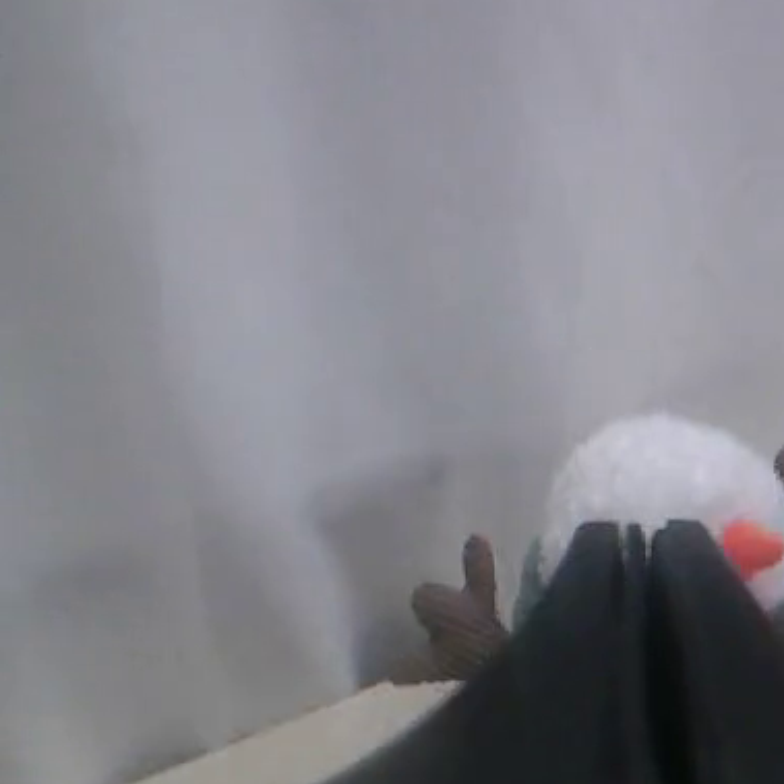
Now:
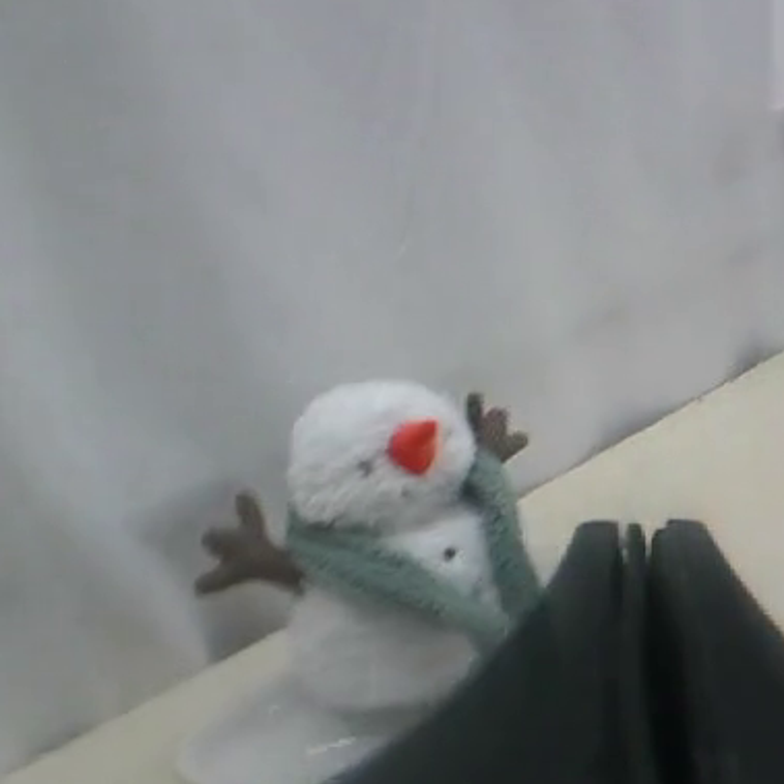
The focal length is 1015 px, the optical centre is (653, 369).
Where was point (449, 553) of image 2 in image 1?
hidden
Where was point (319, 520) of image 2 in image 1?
hidden
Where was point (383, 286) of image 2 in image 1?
[684, 250]
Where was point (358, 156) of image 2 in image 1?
[710, 68]
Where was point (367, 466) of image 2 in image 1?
hidden
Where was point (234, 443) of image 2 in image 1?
[455, 428]
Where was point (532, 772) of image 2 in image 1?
on the gripper
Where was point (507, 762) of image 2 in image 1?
on the gripper
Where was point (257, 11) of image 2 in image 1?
out of view
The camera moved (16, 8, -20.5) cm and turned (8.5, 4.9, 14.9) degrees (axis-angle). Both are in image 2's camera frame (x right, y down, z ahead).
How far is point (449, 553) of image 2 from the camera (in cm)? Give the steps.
Same point in image 1: hidden, so can't triangulate
Estimated depth: about 57.9 cm
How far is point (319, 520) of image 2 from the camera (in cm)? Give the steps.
Same point in image 1: hidden, so can't triangulate
Estimated depth: about 56.8 cm
